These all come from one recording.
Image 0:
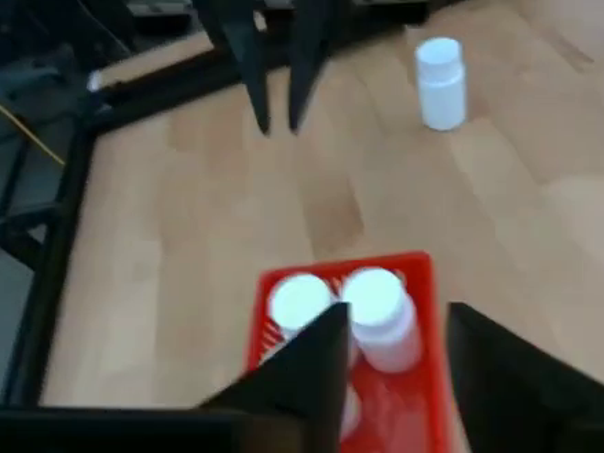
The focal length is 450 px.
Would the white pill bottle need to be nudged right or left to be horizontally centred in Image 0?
left

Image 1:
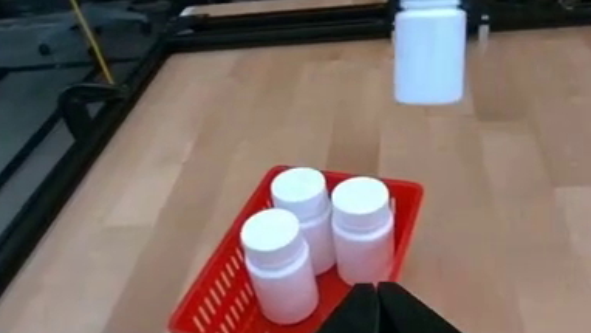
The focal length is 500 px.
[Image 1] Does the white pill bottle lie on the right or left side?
right

